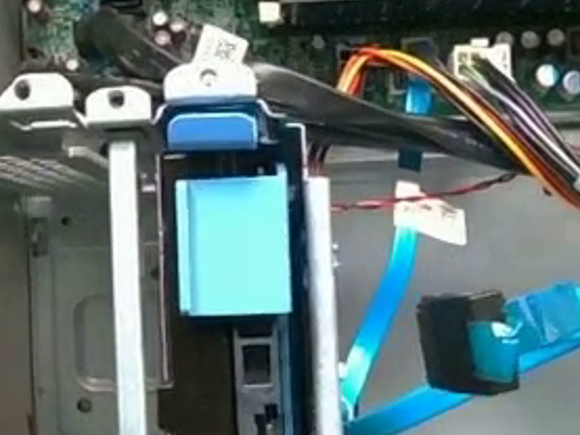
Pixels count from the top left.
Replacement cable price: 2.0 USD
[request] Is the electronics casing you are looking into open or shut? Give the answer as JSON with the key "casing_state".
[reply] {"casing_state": "open"}
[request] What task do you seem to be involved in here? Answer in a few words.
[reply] Working on computer hardware
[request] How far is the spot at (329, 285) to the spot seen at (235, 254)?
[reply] 2.3 centimeters
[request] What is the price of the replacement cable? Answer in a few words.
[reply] 2.0 USD
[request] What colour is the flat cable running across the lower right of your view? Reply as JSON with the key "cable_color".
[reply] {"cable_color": "blue"}
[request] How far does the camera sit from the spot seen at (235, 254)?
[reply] 15.7 centimeters
